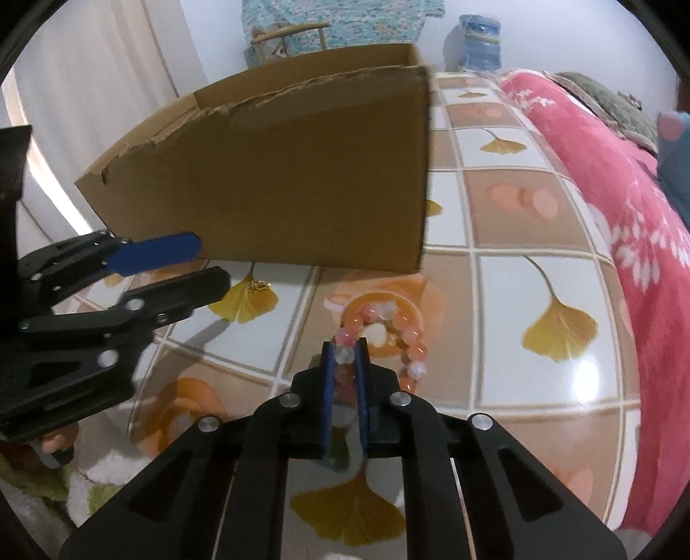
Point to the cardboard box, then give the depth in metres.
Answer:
[280,181], 0.116 metres

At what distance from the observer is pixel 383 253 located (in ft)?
0.48

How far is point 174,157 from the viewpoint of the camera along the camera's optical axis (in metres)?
0.11

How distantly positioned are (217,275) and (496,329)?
0.14 m

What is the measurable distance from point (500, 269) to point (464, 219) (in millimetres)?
49

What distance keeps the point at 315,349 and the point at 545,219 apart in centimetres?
18.0

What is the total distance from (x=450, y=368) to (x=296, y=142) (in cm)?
12.4

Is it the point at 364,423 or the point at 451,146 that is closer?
the point at 364,423

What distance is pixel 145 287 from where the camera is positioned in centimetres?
9.0

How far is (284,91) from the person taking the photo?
7.7 centimetres

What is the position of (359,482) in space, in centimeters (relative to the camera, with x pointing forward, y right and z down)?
(9.3, 0.7, 8.7)

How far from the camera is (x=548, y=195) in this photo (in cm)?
15.6

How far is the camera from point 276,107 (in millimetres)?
83

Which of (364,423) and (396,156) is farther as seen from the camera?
(396,156)

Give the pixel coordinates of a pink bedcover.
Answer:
(625, 206)

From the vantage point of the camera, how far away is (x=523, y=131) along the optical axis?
0.21 meters

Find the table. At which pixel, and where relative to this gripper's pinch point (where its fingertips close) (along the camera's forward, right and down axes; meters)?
(538, 387), offset (-0.033, 0.095, 0.014)

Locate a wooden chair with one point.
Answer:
(289,32)

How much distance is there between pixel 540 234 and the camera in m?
0.14

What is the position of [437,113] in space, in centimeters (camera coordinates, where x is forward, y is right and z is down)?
(29.0, 12.9, -23.4)

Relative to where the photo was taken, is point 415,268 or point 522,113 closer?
point 415,268
